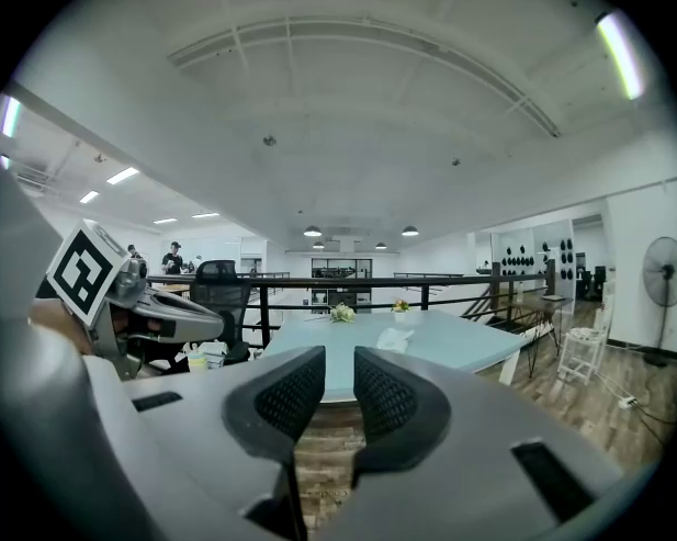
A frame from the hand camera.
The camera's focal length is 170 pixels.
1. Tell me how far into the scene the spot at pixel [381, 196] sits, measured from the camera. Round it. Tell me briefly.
It's 4.4 m away.
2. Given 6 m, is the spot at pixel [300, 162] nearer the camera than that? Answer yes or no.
Yes
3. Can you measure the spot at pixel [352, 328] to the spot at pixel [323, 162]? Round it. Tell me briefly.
It comes to 3.4 m.
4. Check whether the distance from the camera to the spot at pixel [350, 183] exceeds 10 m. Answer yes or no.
No
